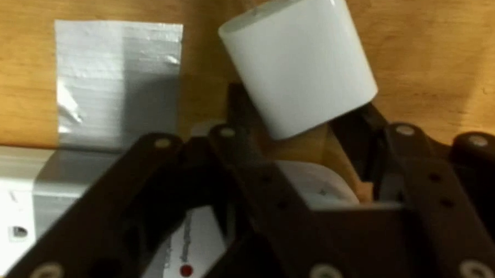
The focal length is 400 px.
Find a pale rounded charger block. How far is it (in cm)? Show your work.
Position in the image: (292, 43)
Endpoints: (244, 85), (357, 34)
Apparent size = sqrt((357 - 244)^2 + (85 - 34)^2) = 124 px
True size ≈ 4.1 cm
Distance from the camera = focal length * true size / apparent size = 400 * 4.1 / 124 = 13.2 cm
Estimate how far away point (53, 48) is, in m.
0.156
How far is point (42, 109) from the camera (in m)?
0.164
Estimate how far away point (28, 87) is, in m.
0.160
